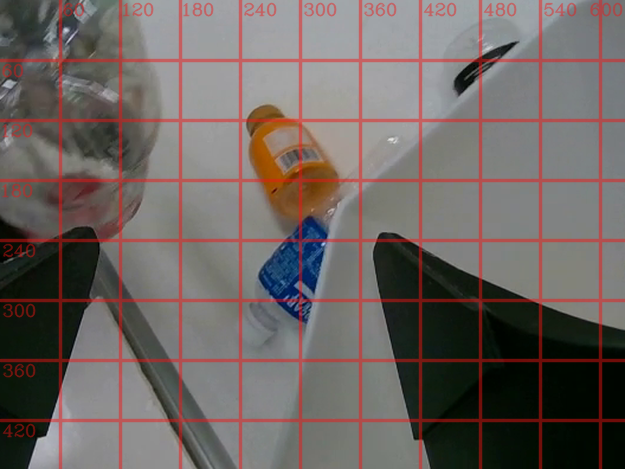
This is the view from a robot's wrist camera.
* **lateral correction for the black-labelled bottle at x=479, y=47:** Right by 18 centimetres.
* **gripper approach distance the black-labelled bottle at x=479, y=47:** 23 centimetres.
